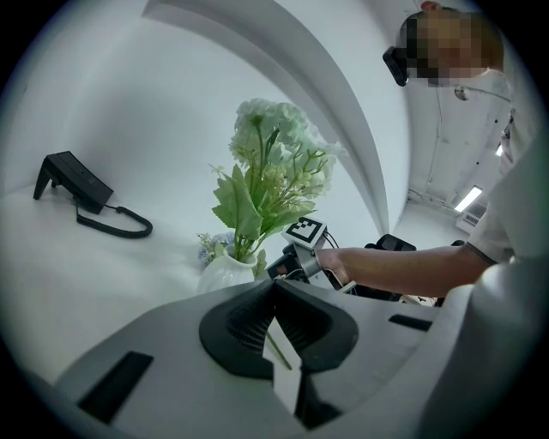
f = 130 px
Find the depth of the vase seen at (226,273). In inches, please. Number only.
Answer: 4.9
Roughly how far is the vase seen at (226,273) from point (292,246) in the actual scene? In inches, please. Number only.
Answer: 4.7
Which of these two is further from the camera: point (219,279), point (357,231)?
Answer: point (357,231)
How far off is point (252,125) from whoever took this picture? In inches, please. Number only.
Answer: 4.3
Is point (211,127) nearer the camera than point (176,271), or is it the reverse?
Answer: point (176,271)
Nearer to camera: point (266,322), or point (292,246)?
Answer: point (266,322)
